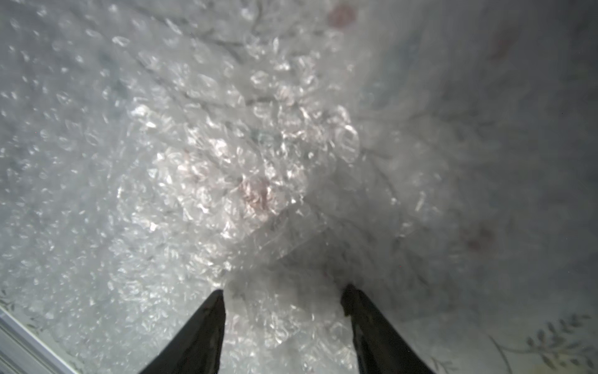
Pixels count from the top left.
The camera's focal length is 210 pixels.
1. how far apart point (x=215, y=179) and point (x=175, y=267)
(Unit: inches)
The 3D distance between point (x=215, y=179) and point (x=175, y=267) comes to 2.0 in.
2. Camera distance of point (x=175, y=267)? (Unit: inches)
The scene depth at point (x=175, y=267) is 4.1 in.
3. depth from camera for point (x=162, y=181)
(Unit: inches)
Seen from the camera, point (x=162, y=181) lies at a depth of 3.7 in.
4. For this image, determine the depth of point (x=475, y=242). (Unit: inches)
Along the camera's viewing axis, point (x=475, y=242) is 3.2 in out.
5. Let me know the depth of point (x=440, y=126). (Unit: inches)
From the viewpoint of this photo, point (x=440, y=126) is 2.9 in away.
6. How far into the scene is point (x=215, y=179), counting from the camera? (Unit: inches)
The depth of point (x=215, y=179) is 3.5 in.
